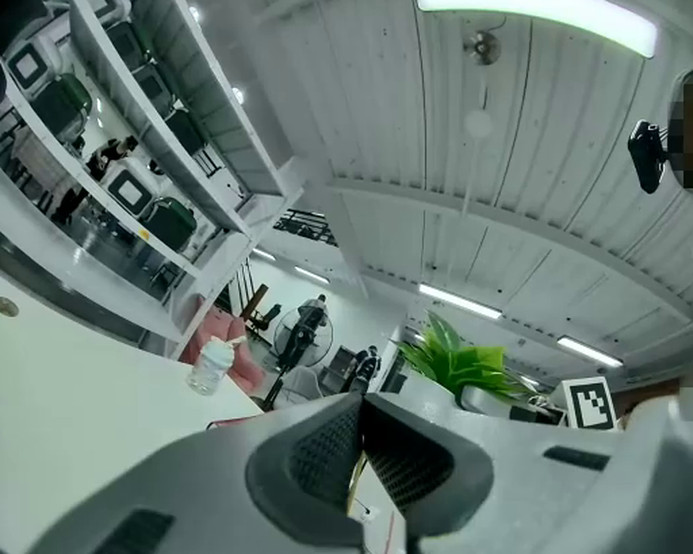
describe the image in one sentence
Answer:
A wide-angle gripper view shows dark gripper fingers over a white surface, with a clear bottle, a green plant, a black-and-white marker, a fan and shelving under a ribbed white ceiling.
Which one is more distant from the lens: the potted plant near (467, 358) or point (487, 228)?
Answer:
Point (487, 228)
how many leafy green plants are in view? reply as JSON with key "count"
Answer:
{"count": 1}
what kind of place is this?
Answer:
Indoor workshop or warehouse-like space
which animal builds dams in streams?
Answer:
Beavers build dams in streams.
